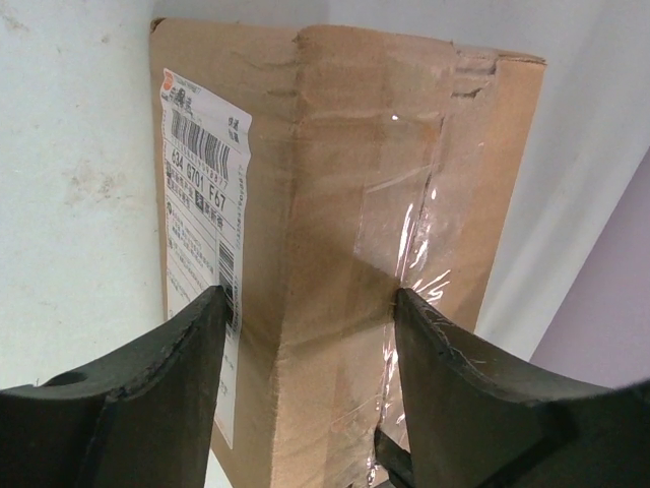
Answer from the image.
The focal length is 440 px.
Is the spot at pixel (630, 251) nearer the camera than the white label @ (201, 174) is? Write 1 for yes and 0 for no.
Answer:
0
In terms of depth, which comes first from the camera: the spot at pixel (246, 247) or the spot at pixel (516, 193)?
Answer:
the spot at pixel (246, 247)
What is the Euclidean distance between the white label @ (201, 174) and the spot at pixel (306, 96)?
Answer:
5.9 centimetres
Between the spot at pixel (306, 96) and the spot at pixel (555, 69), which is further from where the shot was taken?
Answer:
the spot at pixel (555, 69)
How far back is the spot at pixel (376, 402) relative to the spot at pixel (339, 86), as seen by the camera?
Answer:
6.0 centimetres
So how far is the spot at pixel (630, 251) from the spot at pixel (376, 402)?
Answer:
73.8 centimetres
